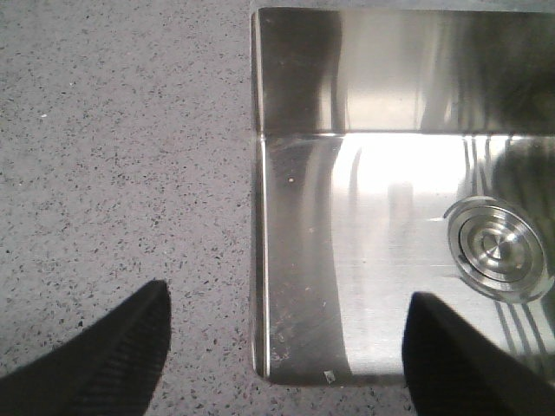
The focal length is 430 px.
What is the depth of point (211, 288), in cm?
25.6
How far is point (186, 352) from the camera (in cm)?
23.7
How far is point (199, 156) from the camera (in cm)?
30.4
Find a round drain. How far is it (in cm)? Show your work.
Pixel: (496, 246)
Edge pixels: (479, 197), (514, 302)
Apparent span = √((514 − 479)² + (302 − 197)²) = 111 px
Physical span ≈ 13.1 cm
Distance = focal length × physical span / apparent span = 430 × 13.1 / 111 = 50.7 cm
